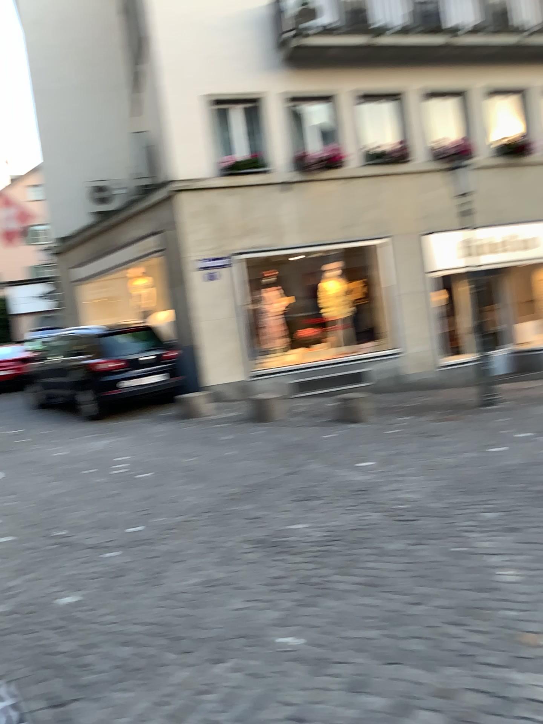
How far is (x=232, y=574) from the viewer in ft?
11.7

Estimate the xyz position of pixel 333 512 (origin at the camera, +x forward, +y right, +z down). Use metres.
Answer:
(4.53, 0.48, 1.19)

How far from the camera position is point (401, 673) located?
7.95ft

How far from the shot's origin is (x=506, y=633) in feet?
8.71

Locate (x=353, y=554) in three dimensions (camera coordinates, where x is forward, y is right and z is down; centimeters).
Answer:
(370, 51, 124)

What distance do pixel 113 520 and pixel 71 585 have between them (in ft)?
3.69

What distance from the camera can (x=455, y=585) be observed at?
3168mm

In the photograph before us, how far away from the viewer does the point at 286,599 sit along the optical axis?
3.17 meters

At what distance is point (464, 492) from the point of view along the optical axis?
471 centimetres

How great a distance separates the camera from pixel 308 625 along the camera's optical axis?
288 centimetres

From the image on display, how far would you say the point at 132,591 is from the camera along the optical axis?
346cm

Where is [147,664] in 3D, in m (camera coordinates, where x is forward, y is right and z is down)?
(2.67, -0.55, 1.38)

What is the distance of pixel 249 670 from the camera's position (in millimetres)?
2551

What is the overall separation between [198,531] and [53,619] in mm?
1295
